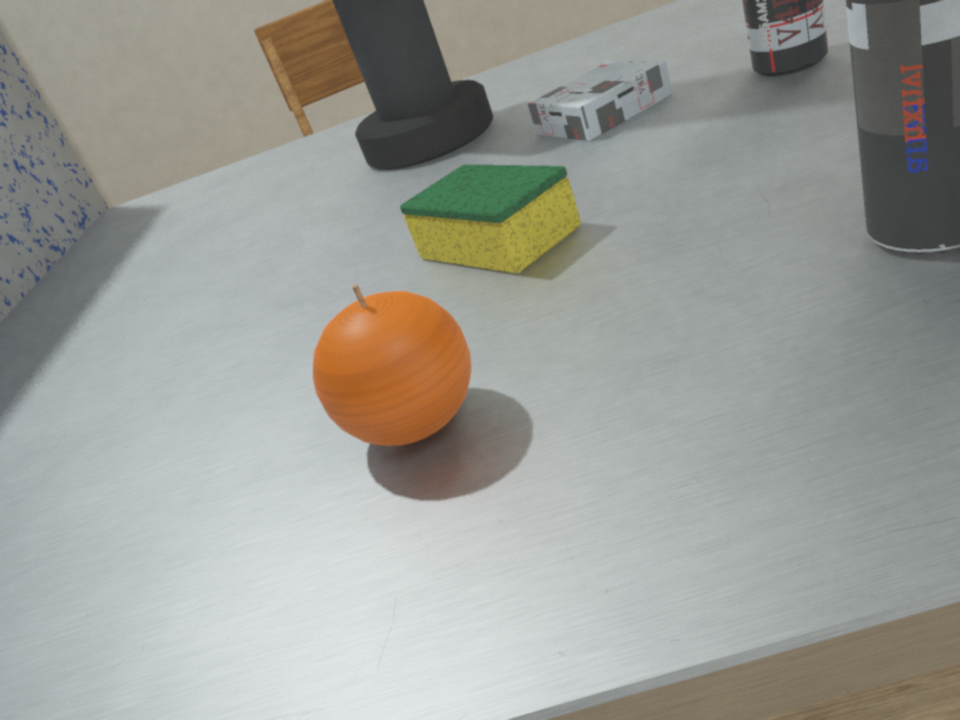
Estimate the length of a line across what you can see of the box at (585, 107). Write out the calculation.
Actual size ≈ 11.1 cm
Endpoints: (536, 133), (666, 65)
Size in pixels = √((666 − 536)² + (133 − 65)²) = 147 px
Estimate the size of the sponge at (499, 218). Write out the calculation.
Actual size ≈ 10.9 cm
Endpoints: (404, 217), (580, 220)
Size in pixels = √((580 − 404)² + (220 − 217)²) = 176 px
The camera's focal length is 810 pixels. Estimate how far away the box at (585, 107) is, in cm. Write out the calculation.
Distance = focal length × actual size ÷ size in pixels = 810 × 11.1 ÷ 147 = 61.2 cm
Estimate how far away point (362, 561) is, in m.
0.300
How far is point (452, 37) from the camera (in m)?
3.789
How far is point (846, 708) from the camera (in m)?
1.029
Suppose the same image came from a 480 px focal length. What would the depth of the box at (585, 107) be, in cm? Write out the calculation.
Distance = focal length × actual size ÷ size in pixels = 480 × 11.1 ÷ 147 = 36.2 cm
